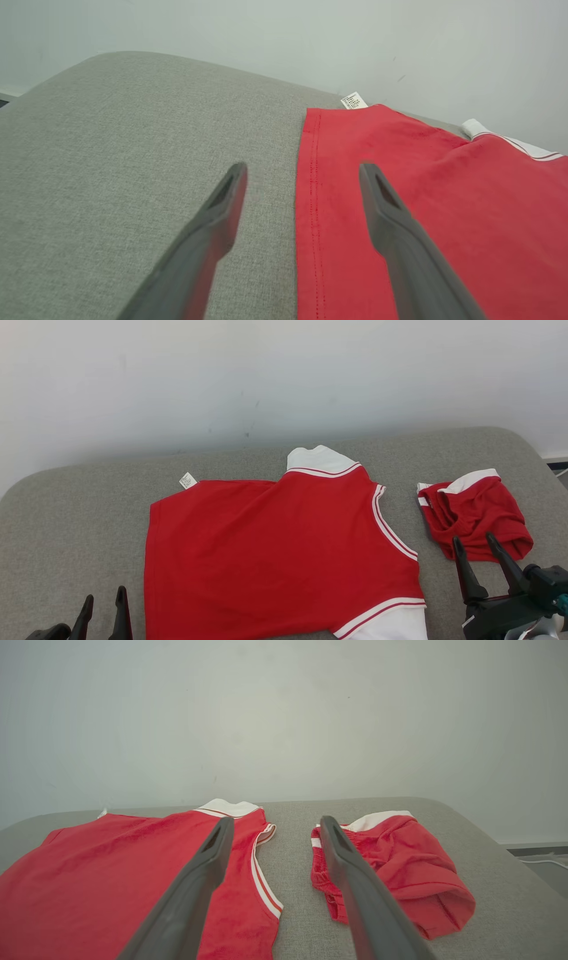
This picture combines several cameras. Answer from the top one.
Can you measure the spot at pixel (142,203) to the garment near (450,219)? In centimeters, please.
24.5 centimeters
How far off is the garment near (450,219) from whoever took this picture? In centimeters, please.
23.8 centimeters
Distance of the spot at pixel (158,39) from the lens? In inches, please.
22.1 inches
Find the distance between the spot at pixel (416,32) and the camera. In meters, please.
0.512 meters
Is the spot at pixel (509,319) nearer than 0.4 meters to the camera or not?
Yep
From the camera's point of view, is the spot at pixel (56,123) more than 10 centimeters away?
Yep
